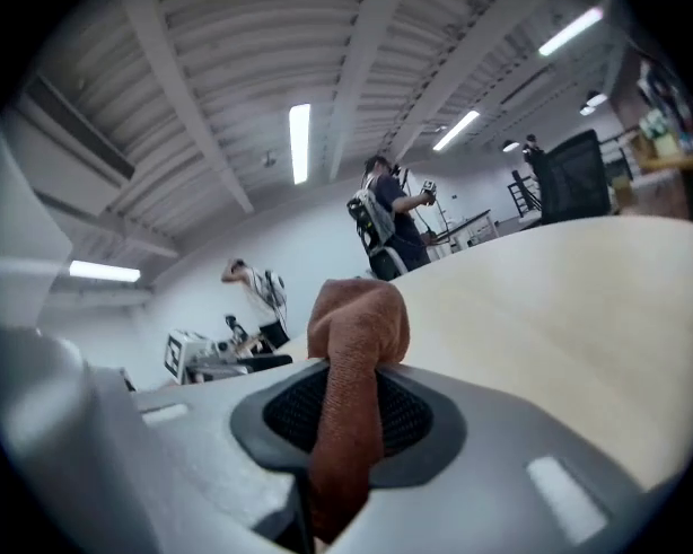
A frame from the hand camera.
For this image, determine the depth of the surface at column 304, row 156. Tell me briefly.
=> The depth is 1.94 m.
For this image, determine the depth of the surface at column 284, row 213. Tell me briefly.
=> The depth is 3.26 m.
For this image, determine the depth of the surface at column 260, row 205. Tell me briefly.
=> The depth is 3.15 m.
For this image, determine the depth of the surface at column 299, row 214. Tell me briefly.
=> The depth is 3.32 m.
